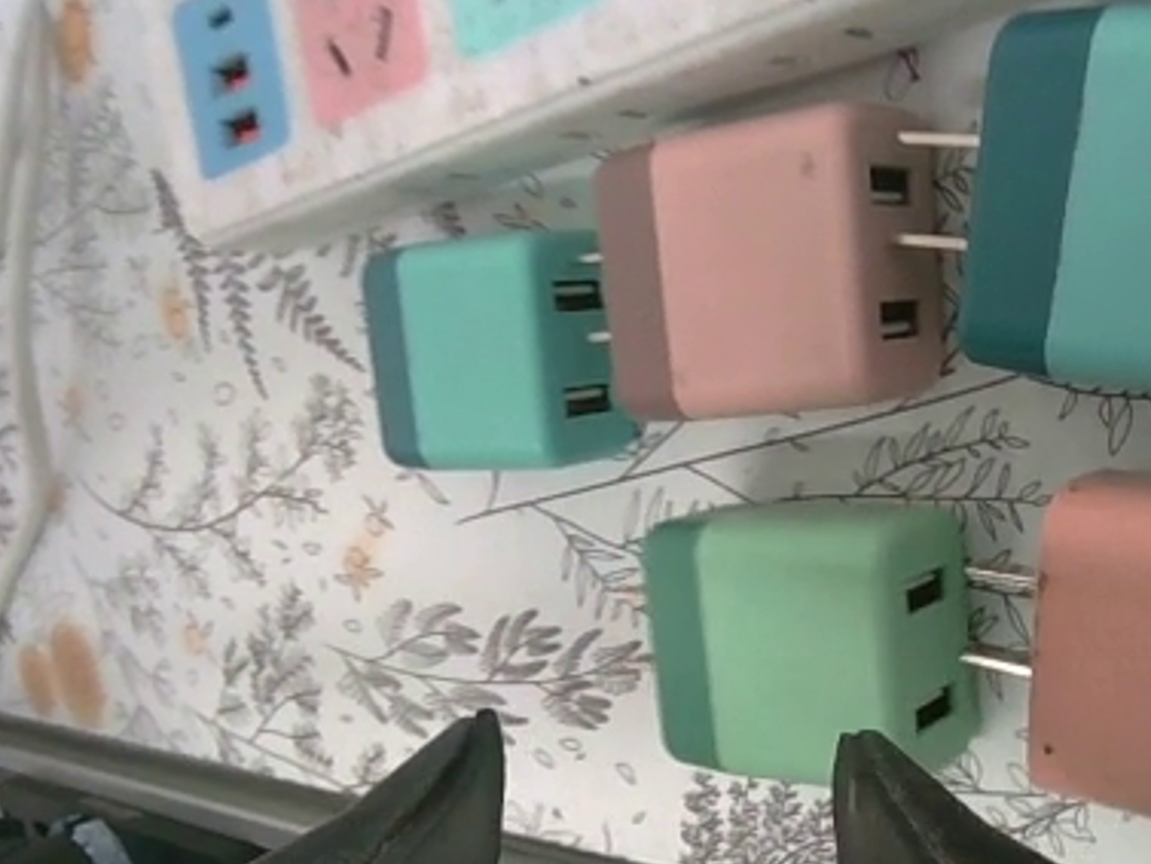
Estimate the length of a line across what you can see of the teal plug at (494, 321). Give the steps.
Physical size ~ 4.0 cm
Edges: (484, 236), (513, 469)
Apparent size = sqrt((513 - 484)**2 + (469 - 236)**2) = 235 px
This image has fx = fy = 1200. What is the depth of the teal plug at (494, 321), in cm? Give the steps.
Distance = focal length * physical size / apparent size = 1200 * 4.0 / 235 = 20.4 cm
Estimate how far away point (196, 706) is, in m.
0.37
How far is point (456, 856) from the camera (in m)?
0.12
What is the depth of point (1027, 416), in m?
0.17
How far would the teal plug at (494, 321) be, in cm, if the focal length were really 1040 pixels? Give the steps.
Distance = focal length * physical size / apparent size = 1040 * 4.0 / 235 = 17.7 cm
